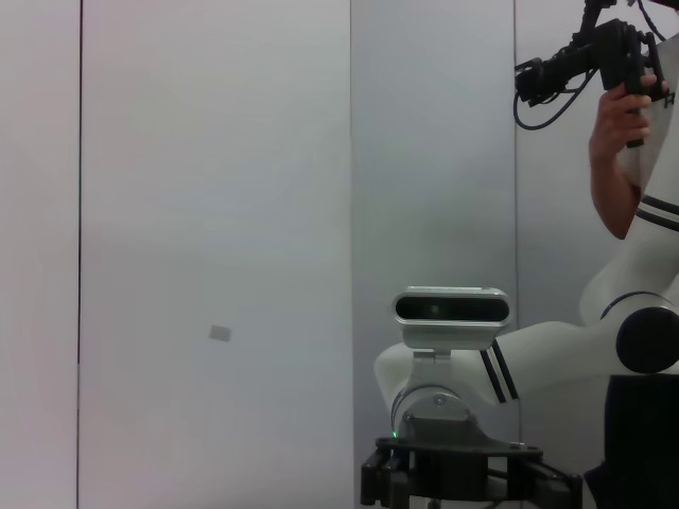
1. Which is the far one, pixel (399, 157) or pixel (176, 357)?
pixel (399, 157)
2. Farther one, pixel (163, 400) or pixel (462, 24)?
pixel (462, 24)
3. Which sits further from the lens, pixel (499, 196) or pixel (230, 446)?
pixel (499, 196)
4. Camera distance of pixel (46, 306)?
846mm
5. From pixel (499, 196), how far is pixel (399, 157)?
218mm
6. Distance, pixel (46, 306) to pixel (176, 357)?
190mm
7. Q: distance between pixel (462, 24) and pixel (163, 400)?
942mm
